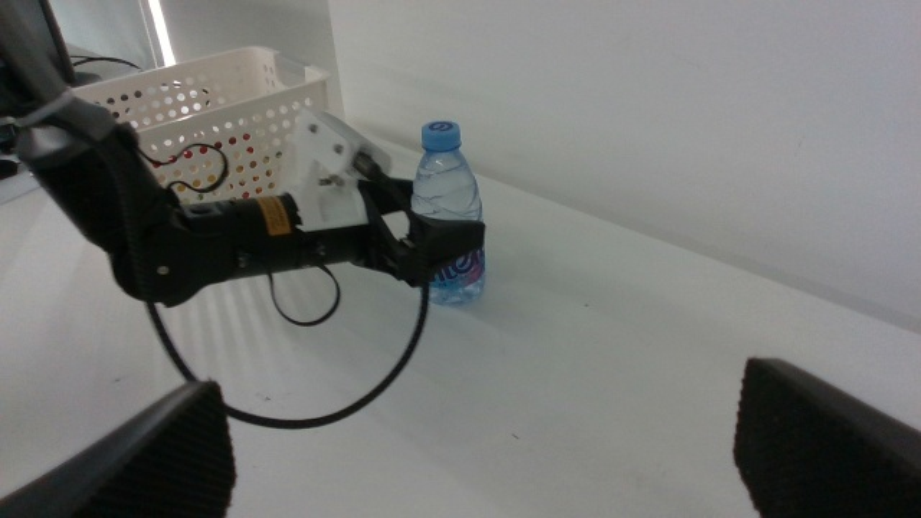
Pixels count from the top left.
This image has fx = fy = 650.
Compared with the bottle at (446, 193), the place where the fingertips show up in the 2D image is lower.
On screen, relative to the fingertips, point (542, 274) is higher.
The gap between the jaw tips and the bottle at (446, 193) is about 425mm.
